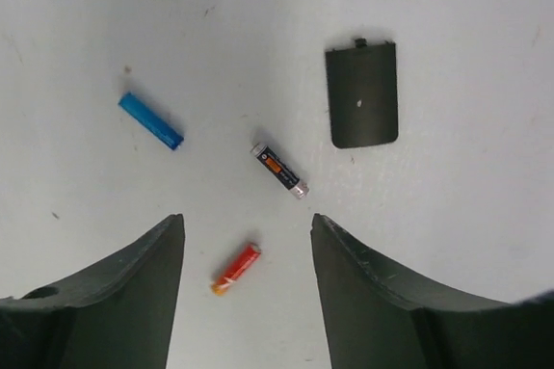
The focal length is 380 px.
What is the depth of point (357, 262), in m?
0.094
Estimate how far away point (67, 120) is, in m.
0.232
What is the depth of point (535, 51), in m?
0.204
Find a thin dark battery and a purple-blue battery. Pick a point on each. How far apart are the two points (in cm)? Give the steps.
Thin dark battery: at (266, 156), depth ≈ 22.3 cm
Purple-blue battery: at (131, 104), depth ≈ 21.8 cm
Difference in the image plane ≈ 8.4 cm
Depth difference = 22.3 − 21.8 = 0.5 cm
Distance = √(difference in the image plane² + depth difference²) = √(8.4² + 0.5²) = 8.4 cm
